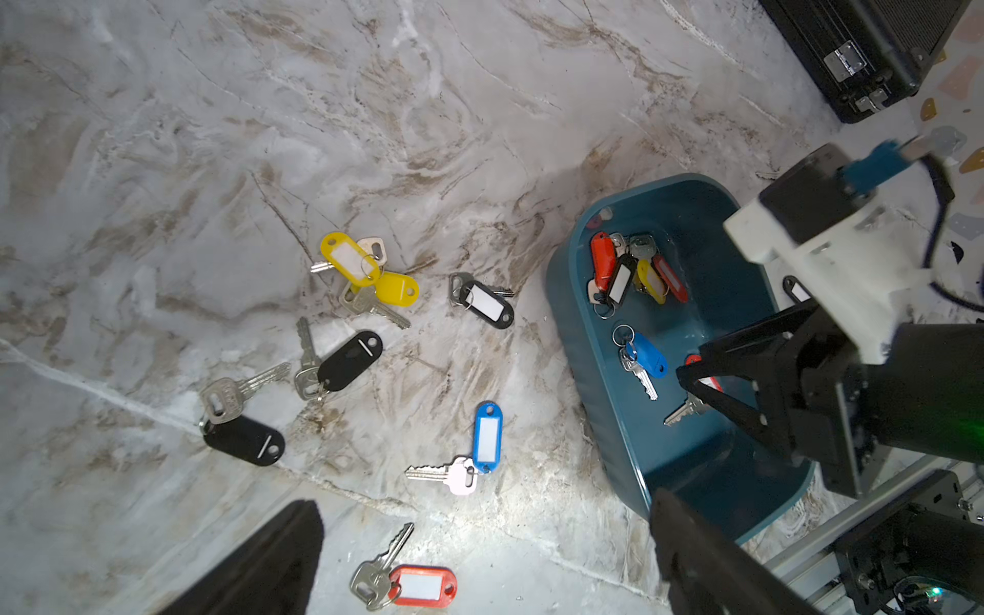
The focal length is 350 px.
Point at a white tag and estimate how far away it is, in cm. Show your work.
Position in the image: (479, 300)
Endpoints: (468, 293), (501, 313)
Size in the image = √((501 - 468)² + (313 - 293)²) = 39 px
Actual size ≈ 3.0 cm
Distance from the camera = focal length × actual size / size in the image = 350 × 3.0 / 39 = 26.9 cm
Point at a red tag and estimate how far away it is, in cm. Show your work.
Position in the image: (425, 586)
Endpoints: (394, 584), (457, 589)
Size in the image = √((457 - 394)² + (589 - 584)²) = 63 px
Actual size ≈ 4.5 cm
Distance from the camera = focal length × actual size / size in the image = 350 × 4.5 / 63 = 25.0 cm
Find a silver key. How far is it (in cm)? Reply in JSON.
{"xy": [459, 475], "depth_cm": 25.6}
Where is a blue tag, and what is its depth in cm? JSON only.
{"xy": [487, 451], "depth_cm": 26.0}
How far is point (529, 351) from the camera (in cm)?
28.1
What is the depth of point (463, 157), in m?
0.282
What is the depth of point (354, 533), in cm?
23.5
